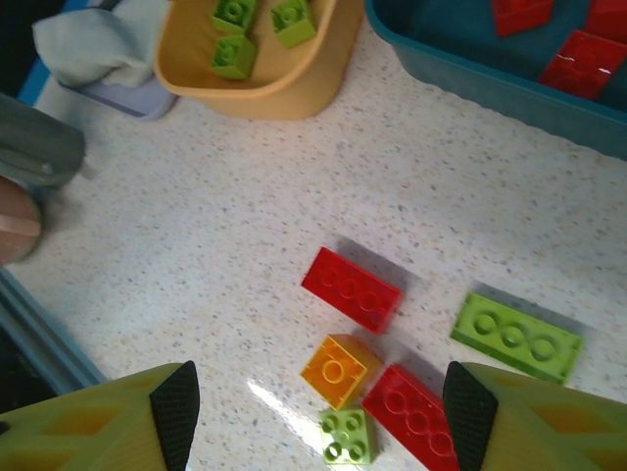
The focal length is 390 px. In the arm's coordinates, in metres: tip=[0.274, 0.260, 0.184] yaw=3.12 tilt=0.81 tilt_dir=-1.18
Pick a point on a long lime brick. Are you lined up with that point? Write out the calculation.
Long lime brick: at (516, 337)
Spot straight below the gripper: (426, 357)
Gap right in the image ≈ 0.054 m
Gap up in the image ≈ 0.011 m
Image right, in the arm's axes = (cos(yaw), sin(yaw)) = (cos(3.12), sin(3.12)) = (-1.000, 0.022)
Image up, in the arm's axes = (-sin(yaw), cos(yaw)) = (-0.022, -1.000)
Move = gap right · image right + gap up · image up = 0.054 · (-1.000, 0.022) + 0.011 · (-0.022, -1.000) = (-0.054, -0.010) m
Goal = tip + move = (0.274, 0.260) + (-0.054, -0.010) = (0.220, 0.250) m
Distance to move = √((-0.054)² + (-0.010)²) = 0.055 m
Lined up (within 0.02 m)? 0.055 ≥ 0.02, so no
